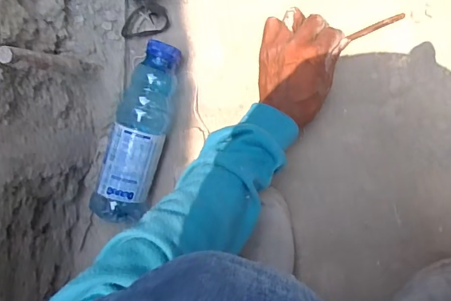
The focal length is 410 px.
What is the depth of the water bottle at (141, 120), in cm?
50.0
